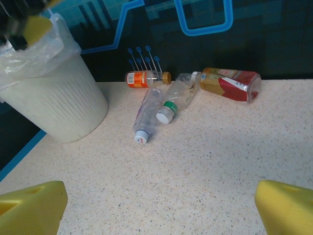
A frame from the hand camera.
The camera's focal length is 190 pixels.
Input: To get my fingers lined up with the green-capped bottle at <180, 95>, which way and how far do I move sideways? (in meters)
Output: right: 0.058 m
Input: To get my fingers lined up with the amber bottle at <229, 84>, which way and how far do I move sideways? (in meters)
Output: right: 0.170 m
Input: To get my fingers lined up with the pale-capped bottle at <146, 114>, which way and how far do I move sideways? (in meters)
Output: left: 0.031 m
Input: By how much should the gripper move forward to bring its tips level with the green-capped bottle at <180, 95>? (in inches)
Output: 16.5 in
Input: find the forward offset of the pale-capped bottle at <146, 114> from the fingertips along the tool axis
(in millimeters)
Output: 384 mm
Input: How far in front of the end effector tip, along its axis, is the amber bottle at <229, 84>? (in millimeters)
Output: 375 mm
